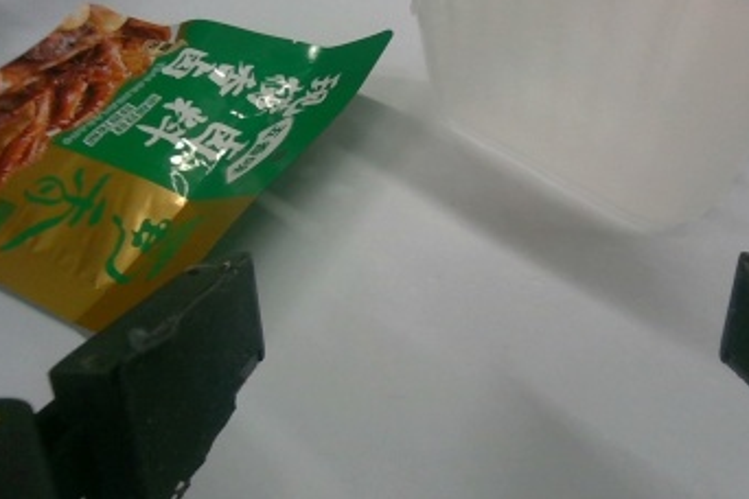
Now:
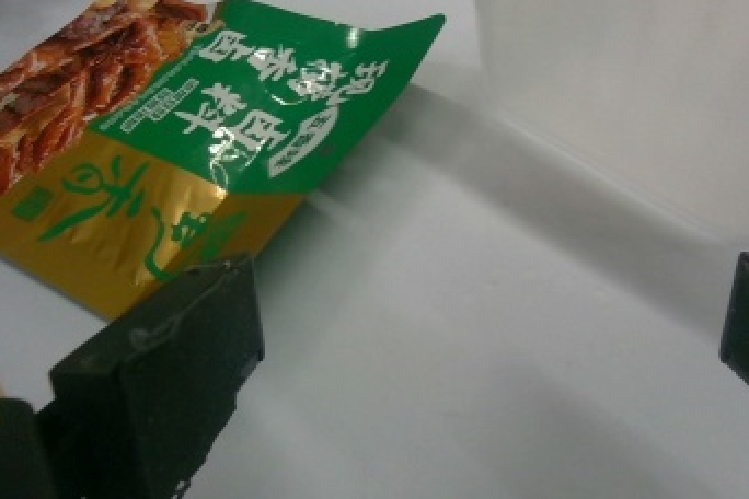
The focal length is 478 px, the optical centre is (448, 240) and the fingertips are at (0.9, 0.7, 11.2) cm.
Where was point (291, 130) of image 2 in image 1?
[249, 140]
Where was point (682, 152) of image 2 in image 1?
[606, 150]
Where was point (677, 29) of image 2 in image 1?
[589, 39]
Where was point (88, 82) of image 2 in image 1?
[53, 99]
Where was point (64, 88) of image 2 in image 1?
[28, 106]
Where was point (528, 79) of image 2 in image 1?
[467, 89]
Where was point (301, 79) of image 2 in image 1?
[260, 94]
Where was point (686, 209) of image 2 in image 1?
[616, 203]
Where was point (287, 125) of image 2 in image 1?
[246, 136]
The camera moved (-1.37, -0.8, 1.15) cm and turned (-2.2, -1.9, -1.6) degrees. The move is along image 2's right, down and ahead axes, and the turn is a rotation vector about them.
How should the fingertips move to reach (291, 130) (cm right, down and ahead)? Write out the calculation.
Match in image 1: (249, 140)
Lens distortion: small
Corrected for the turn = (249, 140) rotated by (2.2, 1.9, 1.6) degrees = (269, 117)
Parallax in x = 269 - 291 = -22 px
Pixels from centre = 269 - 448 = -179 px
Depth = (focal length * move right - pixels from centre * move ahead) / parallax = (478 * (-1.37) - (-179) * 1.15) / (-22) = (-654.86 - (-205.85)) / (-22) = -449.01 / (-22) = 20.4 cm
Right of the camera = (x - centre x) * depth / focal length = (291 - 448) * 20.4 / 478 = -6.7 cm
Down from the camera = (y - centre y) * depth / focal length = (130 - 240) * 20.4 / 478 = -4.7 cm
Offset = (right, down, depth) - fingertips = (-6.7, -4.7, 20.4) - (0.9, 0.7, 11.2) = (-7.6, -5.4, 9.2) cm
Would closing now pinch that exact spot? no
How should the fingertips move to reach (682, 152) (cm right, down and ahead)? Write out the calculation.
Match in image 1: (606, 150)
Lens distortion: small
Corrected for the turn = (606, 150) rotated by (2.2, 1.9, 1.6) degrees = (628, 134)
Parallax in x = 628 - 682 = -54 px
Pixels from centre = 628 - 448 = 180 px
Depth = (focal length * move right - pixels from centre * move ahead) / parallax = (478 * (-1.37) - 180 * 1.15) / (-54) = (-654.86 - 207) / (-54) = -861.86 / (-54) = 16.0 cm
Right of the camera = (x - centre x) * depth / focal length = (682 - 448) * 16.0 / 478 = 7.8 cm
Down from the camera = (y - centre y) * depth / focal length = (152 - 240) * 16.0 / 478 = -2.9 cm
Offset = (right, down, depth) - fingertips = (7.8, -2.9, 16.0) - (0.9, 0.7, 11.2) = (6.9, -3.6, 4.8) cm
Would closing now pinch that exact spot? no
